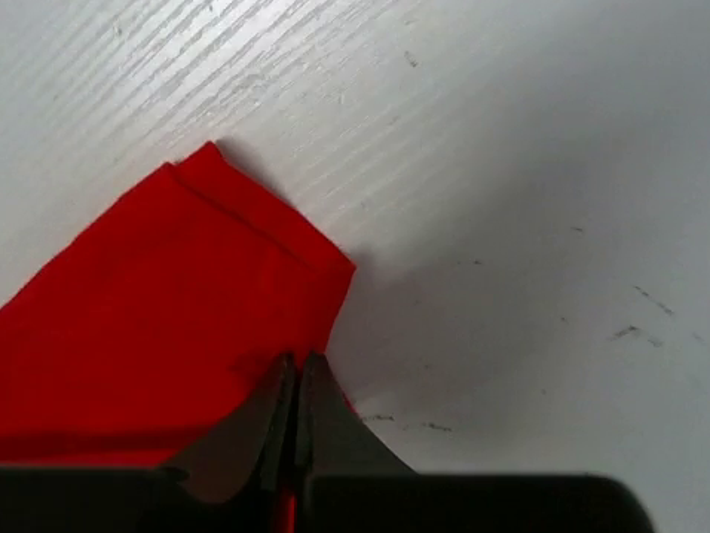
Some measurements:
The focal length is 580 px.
depth of the spot at pixel (409, 91) - 159 mm.
deeper object, the spot at pixel (306, 324) vs the spot at pixel (238, 425) - The spot at pixel (306, 324).
viewer distance to the spot at pixel (689, 158) - 159 mm.
distant one of the spot at pixel (434, 172), the spot at pixel (161, 449) - The spot at pixel (161, 449).
camera range to the spot at pixel (637, 211) - 165 mm.
